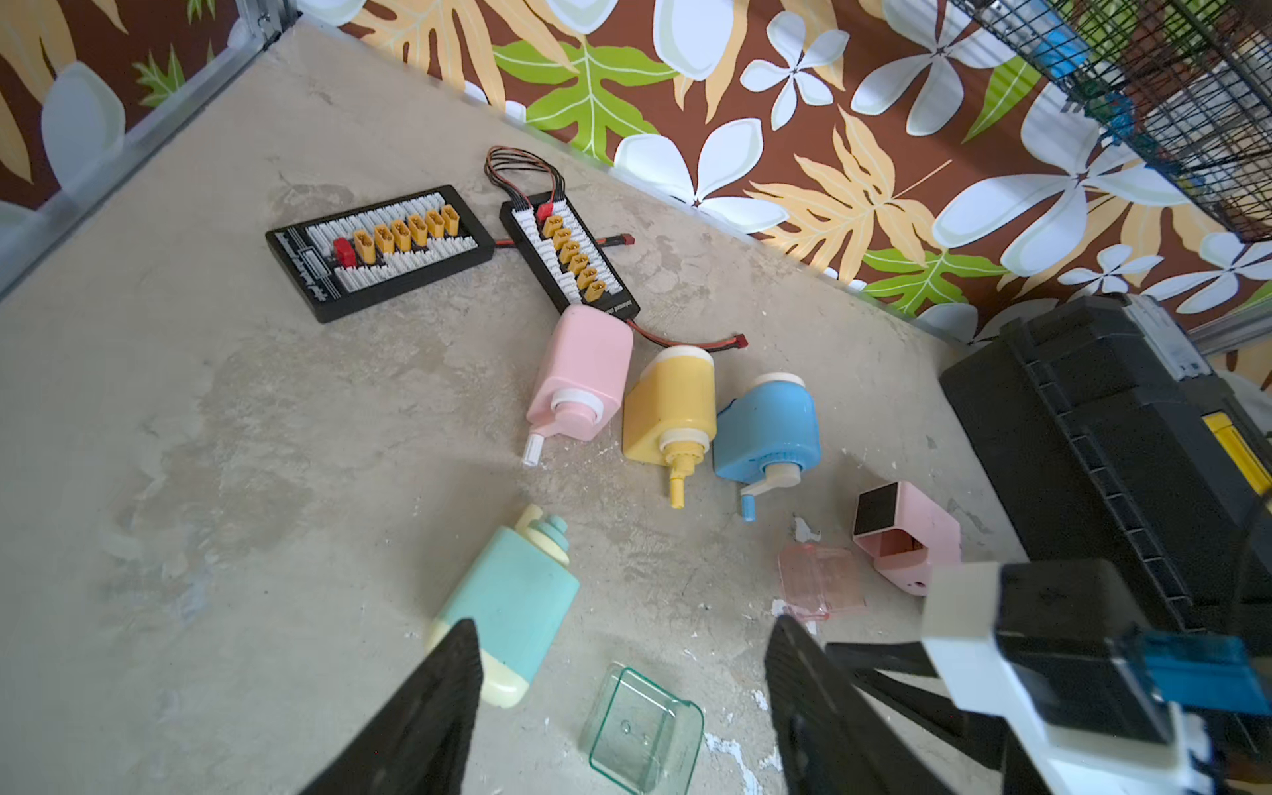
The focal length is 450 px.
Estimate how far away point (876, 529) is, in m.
0.400
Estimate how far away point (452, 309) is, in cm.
35.7
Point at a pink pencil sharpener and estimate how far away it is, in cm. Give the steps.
Position in the image: (580, 382)
Edge pixels: (537, 380), (620, 404)
Span in the image = sqrt((620 - 537)^2 + (404 - 380)^2) = 86 px
True span: about 5.6 cm
Depth = focal length * true span / span in the image = 450 * 5.6 / 86 = 29.3 cm
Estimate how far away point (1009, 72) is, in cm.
41.9
